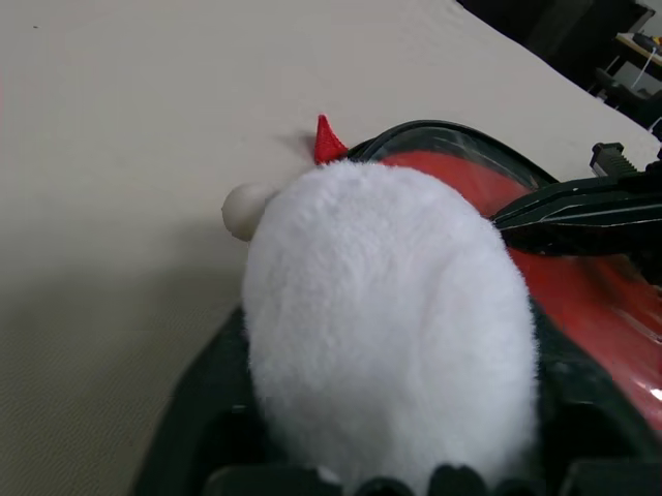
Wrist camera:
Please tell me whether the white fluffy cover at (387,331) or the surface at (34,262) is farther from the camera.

The surface at (34,262), I'd say.

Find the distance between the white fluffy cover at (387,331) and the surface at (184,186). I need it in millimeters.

Around 112 mm.

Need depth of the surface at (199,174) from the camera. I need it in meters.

Roughly 0.152 m.

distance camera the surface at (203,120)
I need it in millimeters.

172 mm, roughly.

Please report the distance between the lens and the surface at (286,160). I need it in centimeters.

Around 17.7 cm.

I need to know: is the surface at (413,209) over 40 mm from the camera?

yes

